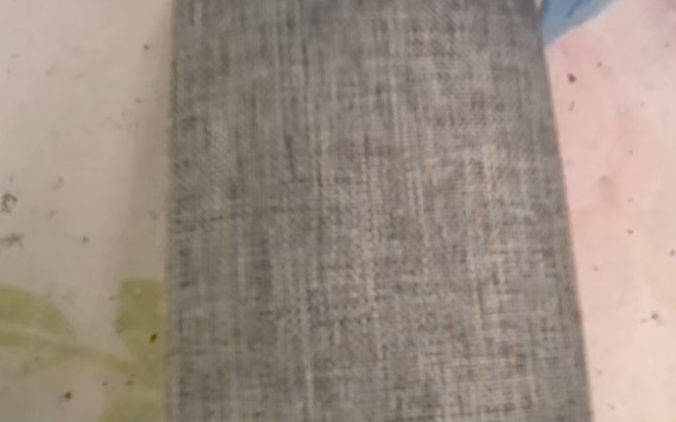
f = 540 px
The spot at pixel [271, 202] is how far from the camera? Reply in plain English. Depth: 74 millimetres.
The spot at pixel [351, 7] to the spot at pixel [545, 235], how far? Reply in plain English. roughly 40 millimetres
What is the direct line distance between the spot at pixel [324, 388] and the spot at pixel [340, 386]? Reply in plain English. About 2 millimetres apart.
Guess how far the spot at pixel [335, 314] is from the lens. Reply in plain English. Around 67 millimetres.
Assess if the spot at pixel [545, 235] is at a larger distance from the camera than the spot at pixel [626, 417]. Nope.
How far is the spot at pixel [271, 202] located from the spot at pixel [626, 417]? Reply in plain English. About 84 millimetres, straight-line.
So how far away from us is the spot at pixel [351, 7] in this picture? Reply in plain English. About 79 millimetres.
